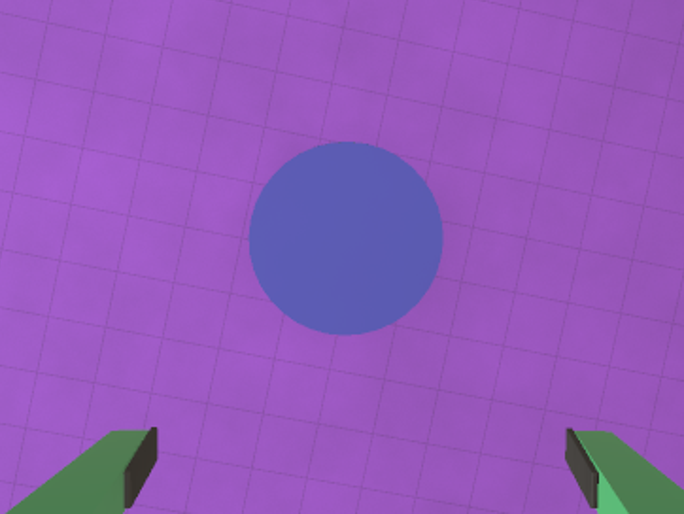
1. With a tolerance of 1.4 inches, is the gripper pointed at the surface at (269, 67)? Return a boolean.
false
2. From the fingertips, how would one move along the gripper's axes to arrive at the surface at (34, 76)? Reply in plain English.
6.0 inches left, 2.6 inches up and 9.9 inches forward from the fingertips.
3. Give the straight-line distance between the coaster at pixel (346, 239) and the tool tip. Reply in plain English.
9.9 inches in a straight line.
